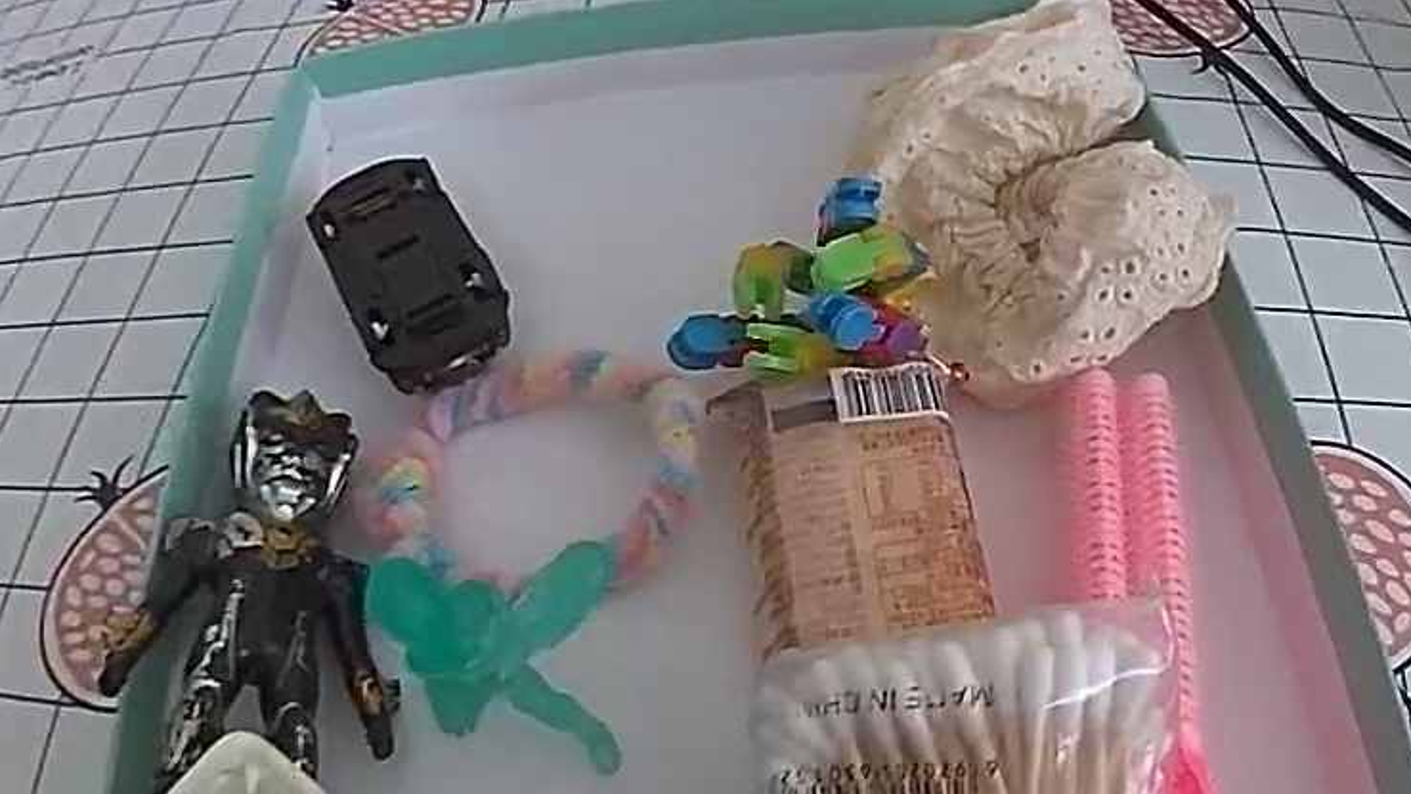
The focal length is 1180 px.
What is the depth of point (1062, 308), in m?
0.230
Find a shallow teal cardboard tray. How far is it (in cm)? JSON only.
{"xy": [637, 39], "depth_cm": 31.4}
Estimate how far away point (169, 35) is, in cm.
38.3
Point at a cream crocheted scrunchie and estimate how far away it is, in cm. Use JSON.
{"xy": [1062, 245], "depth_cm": 23.4}
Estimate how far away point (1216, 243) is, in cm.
22.8
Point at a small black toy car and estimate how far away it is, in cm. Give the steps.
Location: (425, 299)
Edge pixels: (344, 306), (477, 242)
Size in the image = √((477 − 344)² + (306 − 242)²) = 148 px
Physical size ≈ 3.4 cm
Distance from the camera = focal length × physical size ÷ size in the image = 1180 × 3.4 ÷ 148 = 27.1 cm
